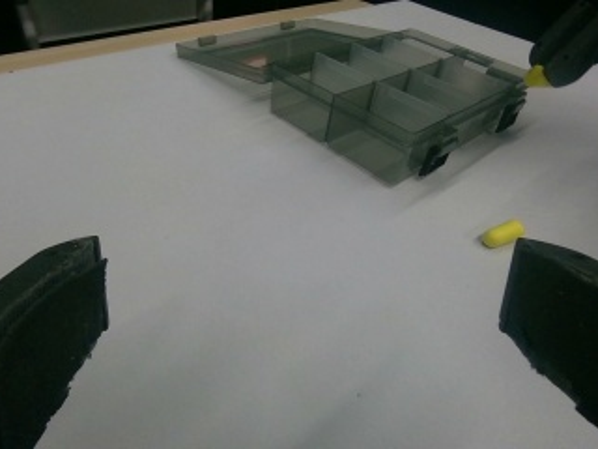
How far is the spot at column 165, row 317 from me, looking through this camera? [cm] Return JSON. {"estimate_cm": 18}
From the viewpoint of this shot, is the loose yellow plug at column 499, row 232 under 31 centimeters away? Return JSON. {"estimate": true}
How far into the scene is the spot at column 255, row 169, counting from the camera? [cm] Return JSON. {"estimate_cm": 28}
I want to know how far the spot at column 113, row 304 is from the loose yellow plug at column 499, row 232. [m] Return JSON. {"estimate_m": 0.22}
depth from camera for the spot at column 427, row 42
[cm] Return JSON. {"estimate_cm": 41}
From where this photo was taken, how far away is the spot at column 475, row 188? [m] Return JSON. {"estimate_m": 0.30}
